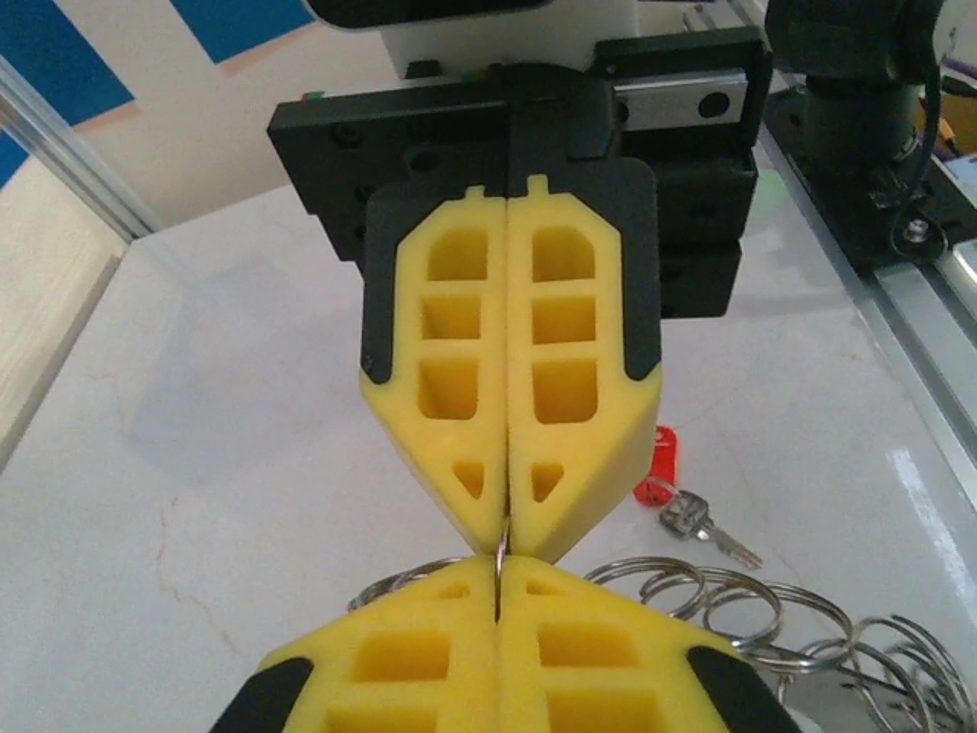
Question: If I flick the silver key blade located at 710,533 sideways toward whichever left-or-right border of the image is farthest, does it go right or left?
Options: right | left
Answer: left

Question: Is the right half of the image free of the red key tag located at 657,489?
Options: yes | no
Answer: no

